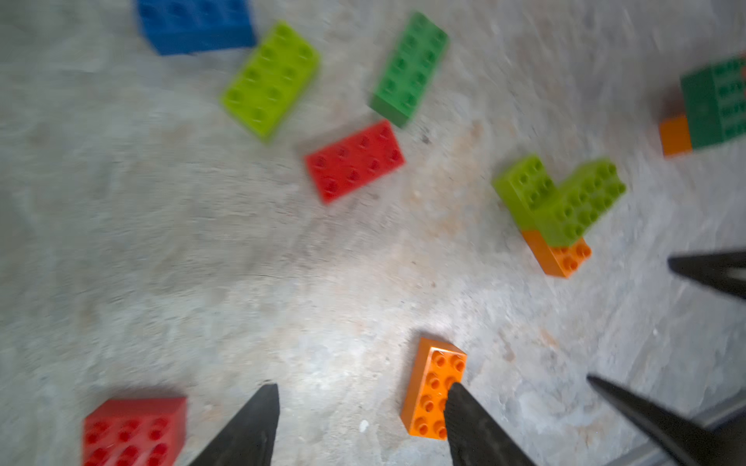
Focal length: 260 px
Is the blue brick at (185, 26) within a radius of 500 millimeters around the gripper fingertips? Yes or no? Yes.
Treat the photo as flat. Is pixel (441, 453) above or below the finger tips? Below.
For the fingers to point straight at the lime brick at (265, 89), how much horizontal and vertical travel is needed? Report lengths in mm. 59 millimeters left and 95 millimeters up.
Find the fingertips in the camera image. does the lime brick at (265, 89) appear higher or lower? Higher.
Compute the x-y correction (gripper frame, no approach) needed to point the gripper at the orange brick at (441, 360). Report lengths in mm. 59 millimeters right and 73 millimeters down.
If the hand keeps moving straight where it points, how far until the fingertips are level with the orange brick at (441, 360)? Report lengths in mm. About 75 millimeters.
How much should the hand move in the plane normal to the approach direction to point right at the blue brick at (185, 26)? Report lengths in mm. 102 millimeters left and 125 millimeters up.
